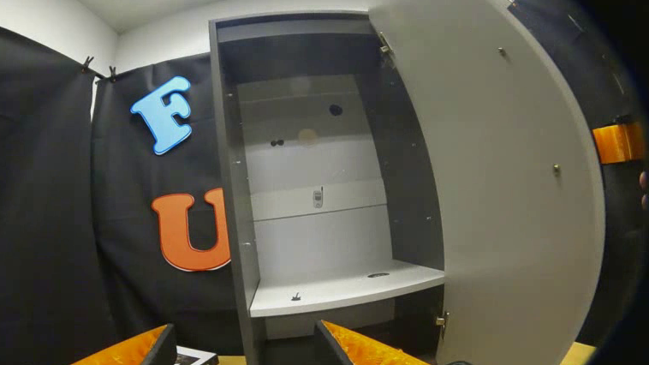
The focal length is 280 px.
What is the depth value of pixel [288, 162]?
0.676 m

Compute the depth of pixel [185, 57] in camera coordinates.
1.025 m

What's the camera's distance to pixel [265, 60]?
0.583 m

